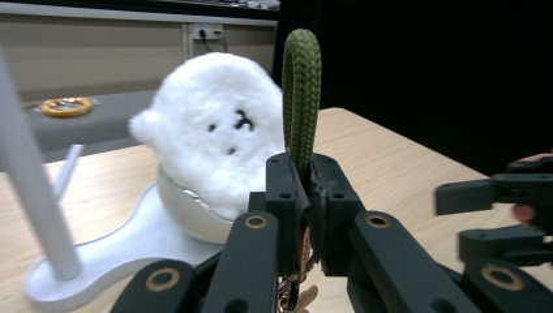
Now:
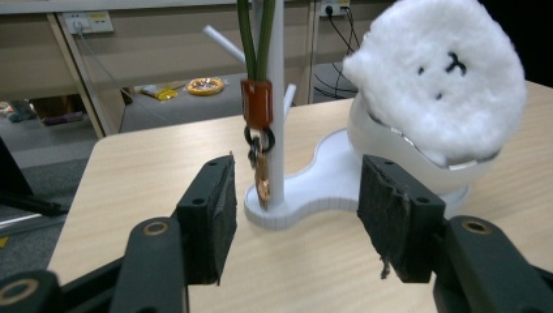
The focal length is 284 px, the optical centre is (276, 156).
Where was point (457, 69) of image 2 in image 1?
[245, 126]
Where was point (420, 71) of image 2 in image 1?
[211, 128]
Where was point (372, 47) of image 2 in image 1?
[160, 106]
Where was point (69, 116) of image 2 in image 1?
out of view
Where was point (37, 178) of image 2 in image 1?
out of view
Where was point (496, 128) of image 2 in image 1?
hidden
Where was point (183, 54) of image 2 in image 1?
[24, 71]
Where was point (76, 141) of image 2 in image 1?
out of view
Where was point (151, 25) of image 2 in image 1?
out of view
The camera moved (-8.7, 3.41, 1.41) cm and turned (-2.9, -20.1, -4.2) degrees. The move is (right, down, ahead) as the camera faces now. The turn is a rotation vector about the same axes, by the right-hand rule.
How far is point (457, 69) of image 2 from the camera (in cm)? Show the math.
Same point in image 1: (245, 126)
Lens distortion: small
With the camera's turn undone = (245, 126) rotated by (2.9, 20.1, 4.2) degrees = (349, 112)
Shift in x = 349 - 457 = -108 px
Pixels from centre = 349 - 276 = 73 px
Depth = (focal length * move right - pixels from centre * move ahead) / shift = (284 * (-8.7) - 73 * 1.41) / (-108) = (-2470.8 - 102.93) / (-108) = -2573.73 / (-108) = 23.8 cm
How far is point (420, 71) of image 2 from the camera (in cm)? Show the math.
Same point in image 1: (211, 128)
Lens distortion: small
With the camera's turn undone = (211, 128) rotated by (2.9, 20.1, 4.2) degrees = (315, 113)
Shift in x = 315 - 420 = -105 px
Pixels from centre = 315 - 276 = 39 px
Depth = (focal length * move right - pixels from centre * move ahead) / shift = (284 * (-8.7) - 39 * 1.41) / (-105) = (-2470.8 - 54.99) / (-105) = -2525.79 / (-105) = 24.1 cm
